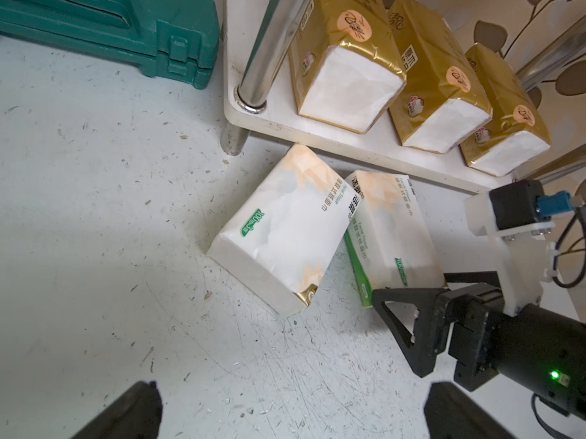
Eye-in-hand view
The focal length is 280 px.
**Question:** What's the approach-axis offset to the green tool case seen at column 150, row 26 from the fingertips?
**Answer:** about 23.1cm

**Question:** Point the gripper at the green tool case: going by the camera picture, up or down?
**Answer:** up

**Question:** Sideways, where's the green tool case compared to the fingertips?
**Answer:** left: 12.4cm

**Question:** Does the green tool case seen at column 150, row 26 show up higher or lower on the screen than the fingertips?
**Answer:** higher

